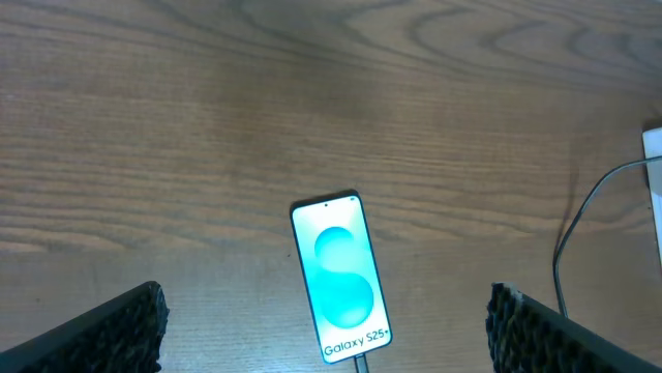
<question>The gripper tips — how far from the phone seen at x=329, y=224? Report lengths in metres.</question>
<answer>0.244 m</answer>
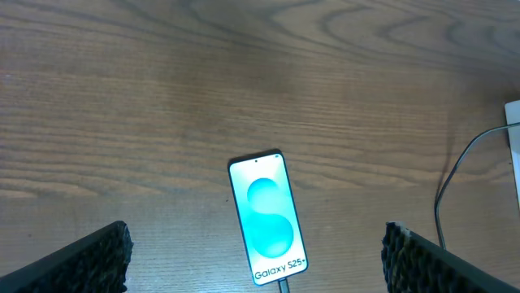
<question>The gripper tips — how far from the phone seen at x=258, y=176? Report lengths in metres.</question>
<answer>0.244 m</answer>
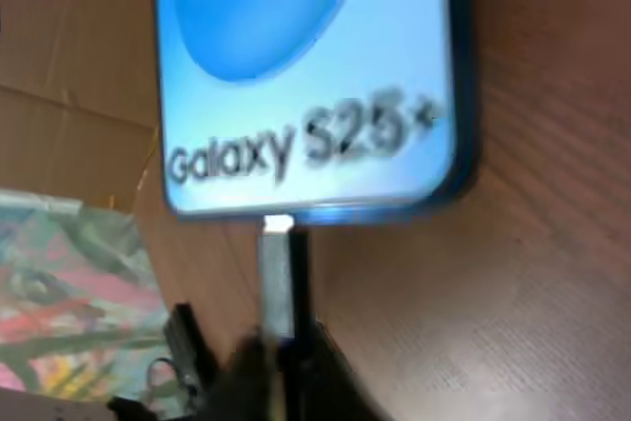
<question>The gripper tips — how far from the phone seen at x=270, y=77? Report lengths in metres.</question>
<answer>0.065 m</answer>
